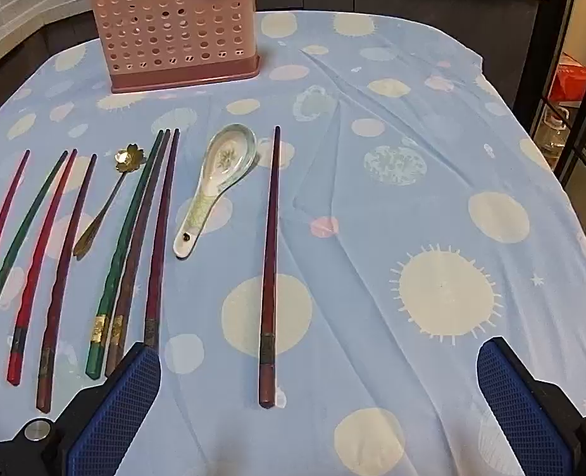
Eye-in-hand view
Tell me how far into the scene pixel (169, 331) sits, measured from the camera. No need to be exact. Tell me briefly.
21 cm.
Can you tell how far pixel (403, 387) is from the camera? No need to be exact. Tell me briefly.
About 18 cm from the camera.
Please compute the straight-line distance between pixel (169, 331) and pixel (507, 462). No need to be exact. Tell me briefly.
~20 cm
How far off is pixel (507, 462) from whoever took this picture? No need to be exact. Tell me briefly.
15 cm.
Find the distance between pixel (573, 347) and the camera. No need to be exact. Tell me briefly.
Somewhere near 19 cm.
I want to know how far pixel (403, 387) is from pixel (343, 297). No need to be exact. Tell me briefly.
approx 6 cm
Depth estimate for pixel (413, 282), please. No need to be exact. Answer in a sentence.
Pixel (413, 282) sits about 23 cm away.
